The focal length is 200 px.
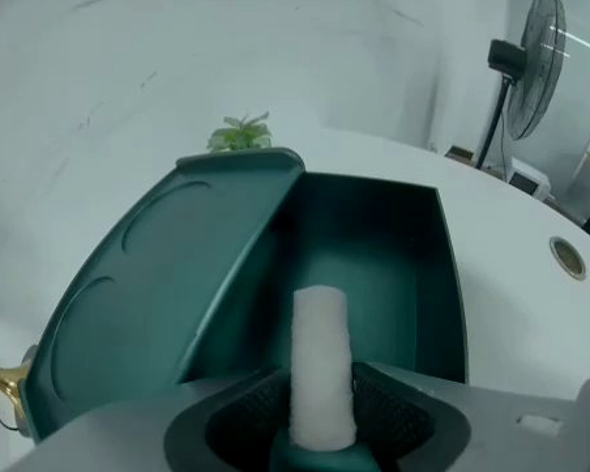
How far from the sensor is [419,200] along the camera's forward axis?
131 millimetres

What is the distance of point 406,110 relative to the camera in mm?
681

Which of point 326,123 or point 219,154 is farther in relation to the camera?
point 326,123

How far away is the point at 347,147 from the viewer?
1.060 ft

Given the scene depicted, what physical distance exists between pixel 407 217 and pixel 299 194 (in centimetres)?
9.2

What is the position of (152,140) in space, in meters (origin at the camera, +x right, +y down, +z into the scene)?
(-0.195, -0.132, 0.234)

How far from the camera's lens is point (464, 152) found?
157.8 centimetres

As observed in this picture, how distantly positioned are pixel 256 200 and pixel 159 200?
3.81 inches

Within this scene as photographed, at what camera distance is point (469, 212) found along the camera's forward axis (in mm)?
185

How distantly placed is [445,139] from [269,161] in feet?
6.370

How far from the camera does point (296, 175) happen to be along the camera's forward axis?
137 mm

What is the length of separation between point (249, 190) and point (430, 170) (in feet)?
0.869

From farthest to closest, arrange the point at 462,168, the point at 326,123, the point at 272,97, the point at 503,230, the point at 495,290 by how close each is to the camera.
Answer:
the point at 326,123, the point at 272,97, the point at 462,168, the point at 503,230, the point at 495,290

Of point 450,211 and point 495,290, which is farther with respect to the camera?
point 450,211

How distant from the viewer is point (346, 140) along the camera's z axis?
0.342 meters

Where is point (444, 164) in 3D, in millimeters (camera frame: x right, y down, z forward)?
(233, -123, 258)

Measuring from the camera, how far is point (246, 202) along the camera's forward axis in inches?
4.94

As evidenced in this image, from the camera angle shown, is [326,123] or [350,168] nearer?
[350,168]

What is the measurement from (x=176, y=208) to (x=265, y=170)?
7.2 cm

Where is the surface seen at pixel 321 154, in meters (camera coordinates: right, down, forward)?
(0.041, -0.133, 0.313)

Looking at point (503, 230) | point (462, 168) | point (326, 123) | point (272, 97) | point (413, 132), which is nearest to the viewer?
point (503, 230)

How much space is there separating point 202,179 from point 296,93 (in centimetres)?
31.1

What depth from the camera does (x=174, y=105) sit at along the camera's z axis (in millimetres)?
233
